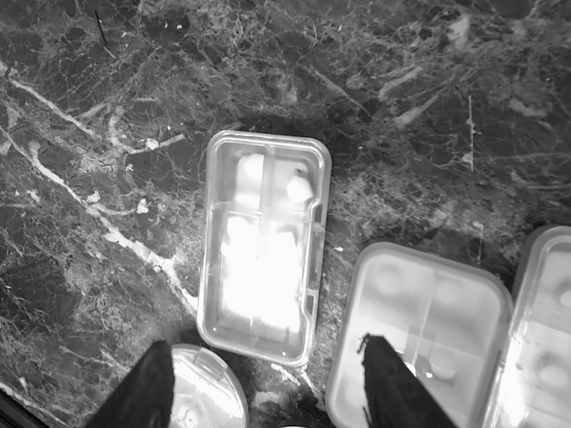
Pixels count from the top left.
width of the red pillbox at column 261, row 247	67 mm.
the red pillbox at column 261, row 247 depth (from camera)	186 mm.
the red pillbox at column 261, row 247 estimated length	115 mm.
